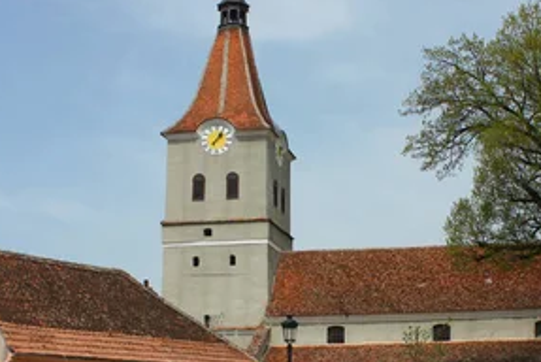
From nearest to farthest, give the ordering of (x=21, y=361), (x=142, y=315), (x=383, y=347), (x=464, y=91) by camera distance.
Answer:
(x=21, y=361), (x=142, y=315), (x=464, y=91), (x=383, y=347)

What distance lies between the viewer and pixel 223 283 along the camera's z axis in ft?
198

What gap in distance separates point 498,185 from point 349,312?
53.0ft

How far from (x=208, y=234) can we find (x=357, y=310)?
8693mm

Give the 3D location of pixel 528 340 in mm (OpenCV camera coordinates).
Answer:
(11274, 6951, 54269)

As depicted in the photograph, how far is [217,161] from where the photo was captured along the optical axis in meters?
62.0

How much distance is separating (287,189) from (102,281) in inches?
1097

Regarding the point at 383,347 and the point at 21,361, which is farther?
the point at 383,347

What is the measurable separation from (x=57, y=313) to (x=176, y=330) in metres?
4.57

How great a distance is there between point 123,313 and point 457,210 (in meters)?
13.8

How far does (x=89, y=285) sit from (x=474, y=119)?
1545 centimetres

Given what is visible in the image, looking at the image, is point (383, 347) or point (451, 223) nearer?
point (451, 223)

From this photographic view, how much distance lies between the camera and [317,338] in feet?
189

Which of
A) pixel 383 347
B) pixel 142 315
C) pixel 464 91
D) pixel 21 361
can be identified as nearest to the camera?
pixel 21 361

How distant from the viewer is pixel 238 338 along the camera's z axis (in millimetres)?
58765

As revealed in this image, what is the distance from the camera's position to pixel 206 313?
197ft

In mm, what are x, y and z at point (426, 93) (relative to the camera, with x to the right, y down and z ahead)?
(5600, -3135, 44884)

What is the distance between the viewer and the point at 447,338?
183 ft

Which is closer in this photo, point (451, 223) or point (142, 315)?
point (142, 315)

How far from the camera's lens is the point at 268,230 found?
6014 centimetres

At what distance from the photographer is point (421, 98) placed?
148ft

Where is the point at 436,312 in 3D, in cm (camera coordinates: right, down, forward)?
(744, 588, 5596)

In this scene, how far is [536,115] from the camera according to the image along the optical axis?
138 ft
